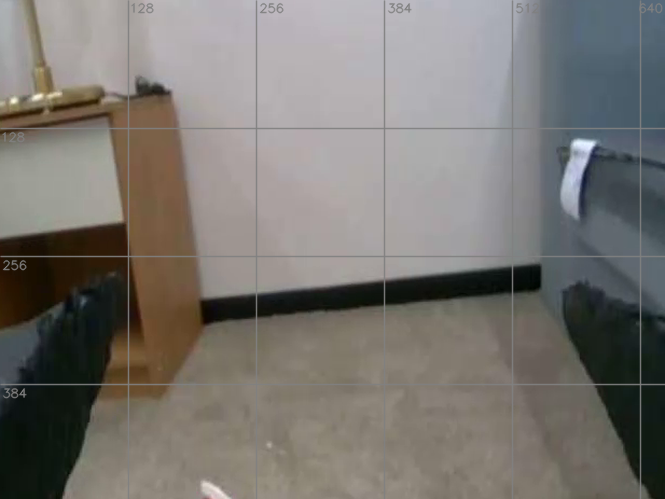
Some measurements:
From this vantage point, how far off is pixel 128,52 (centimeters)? 124.5 cm
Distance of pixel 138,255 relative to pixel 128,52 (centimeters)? 45.6 cm
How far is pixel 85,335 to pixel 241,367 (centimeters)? 103.8 cm
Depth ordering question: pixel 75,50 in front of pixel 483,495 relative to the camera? no
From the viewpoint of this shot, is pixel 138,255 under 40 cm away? no
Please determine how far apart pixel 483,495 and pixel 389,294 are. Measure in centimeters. 61.5 cm
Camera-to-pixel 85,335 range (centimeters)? 10.1 cm
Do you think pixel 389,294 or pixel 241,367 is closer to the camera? pixel 241,367
